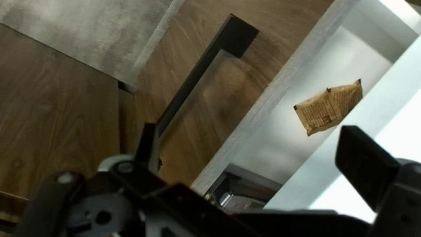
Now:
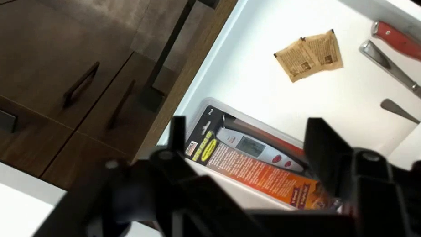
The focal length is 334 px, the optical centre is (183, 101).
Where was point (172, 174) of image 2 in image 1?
on the gripper
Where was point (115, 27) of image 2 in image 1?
out of view
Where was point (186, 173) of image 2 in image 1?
on the gripper
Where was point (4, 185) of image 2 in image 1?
out of view
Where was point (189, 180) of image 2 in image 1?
on the gripper
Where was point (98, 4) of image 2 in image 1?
out of view
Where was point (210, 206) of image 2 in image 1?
on the gripper
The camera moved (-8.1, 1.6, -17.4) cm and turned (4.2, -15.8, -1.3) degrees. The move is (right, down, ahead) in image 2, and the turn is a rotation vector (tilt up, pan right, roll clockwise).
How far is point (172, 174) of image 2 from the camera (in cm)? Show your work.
In image 1: it moves with the camera, so can't triangulate
Estimated depth: about 11.1 cm
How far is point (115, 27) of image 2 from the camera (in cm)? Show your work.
In image 1: out of view, so can't triangulate
Estimated depth: about 124.4 cm
